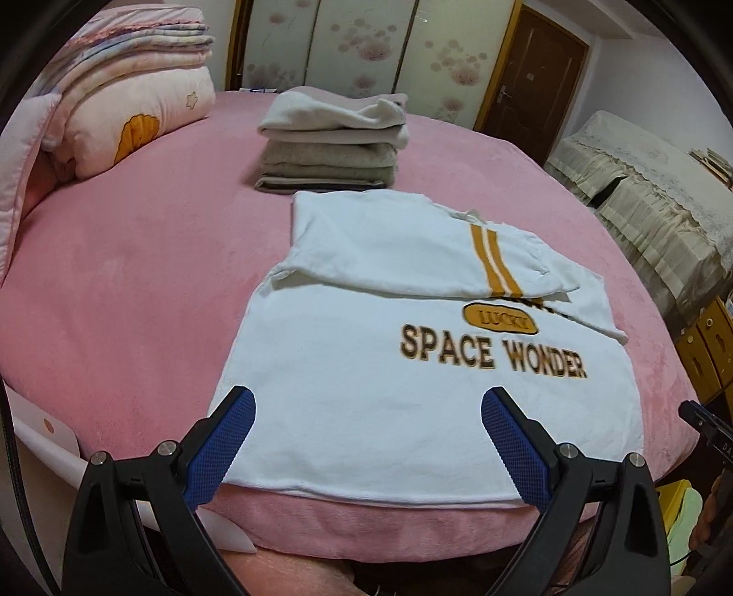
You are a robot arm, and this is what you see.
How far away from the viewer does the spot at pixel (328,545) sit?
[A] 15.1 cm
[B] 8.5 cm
[A] 15.1 cm
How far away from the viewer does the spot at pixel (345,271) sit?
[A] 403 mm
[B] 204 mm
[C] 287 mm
[C] 287 mm
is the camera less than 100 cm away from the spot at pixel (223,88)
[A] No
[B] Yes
[A] No
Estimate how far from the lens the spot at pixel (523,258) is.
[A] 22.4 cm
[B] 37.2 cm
[B] 37.2 cm
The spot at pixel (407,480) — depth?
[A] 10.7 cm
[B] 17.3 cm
[B] 17.3 cm
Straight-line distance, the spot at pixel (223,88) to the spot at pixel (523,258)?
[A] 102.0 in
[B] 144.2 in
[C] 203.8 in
[A] 102.0 in
